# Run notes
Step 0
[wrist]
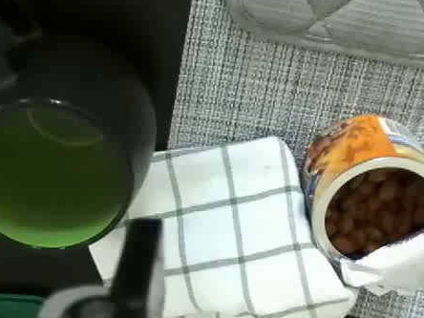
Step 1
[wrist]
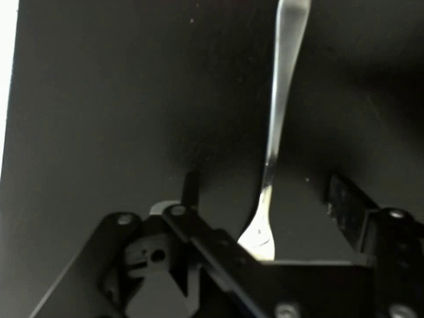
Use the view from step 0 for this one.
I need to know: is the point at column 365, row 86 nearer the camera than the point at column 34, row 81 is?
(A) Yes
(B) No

B

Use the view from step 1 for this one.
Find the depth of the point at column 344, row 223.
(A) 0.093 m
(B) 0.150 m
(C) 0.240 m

B

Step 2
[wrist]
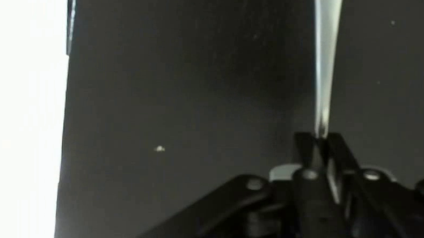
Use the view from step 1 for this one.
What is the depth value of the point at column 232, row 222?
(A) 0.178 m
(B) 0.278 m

A

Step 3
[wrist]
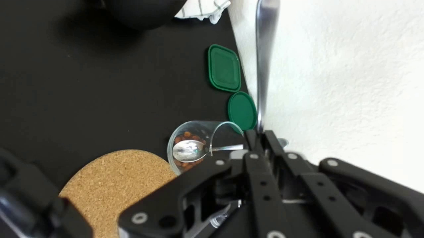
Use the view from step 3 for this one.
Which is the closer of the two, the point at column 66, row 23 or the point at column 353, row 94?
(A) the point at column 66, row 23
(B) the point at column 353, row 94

A

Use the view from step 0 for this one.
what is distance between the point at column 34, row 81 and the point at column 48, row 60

0.022 m

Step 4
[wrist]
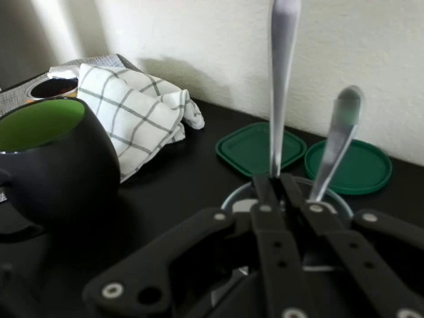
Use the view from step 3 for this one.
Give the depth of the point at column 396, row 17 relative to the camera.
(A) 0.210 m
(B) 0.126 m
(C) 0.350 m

C

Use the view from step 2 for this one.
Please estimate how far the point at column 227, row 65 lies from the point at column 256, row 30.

0.024 m

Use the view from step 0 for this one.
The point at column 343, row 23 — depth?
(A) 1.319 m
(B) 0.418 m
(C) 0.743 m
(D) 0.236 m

B

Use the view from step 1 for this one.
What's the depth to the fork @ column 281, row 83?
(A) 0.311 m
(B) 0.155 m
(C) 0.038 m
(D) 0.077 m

B

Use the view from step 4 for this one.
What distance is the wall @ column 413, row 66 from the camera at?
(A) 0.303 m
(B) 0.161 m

A

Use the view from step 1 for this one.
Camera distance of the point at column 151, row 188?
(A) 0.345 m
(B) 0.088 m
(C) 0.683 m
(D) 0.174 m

D

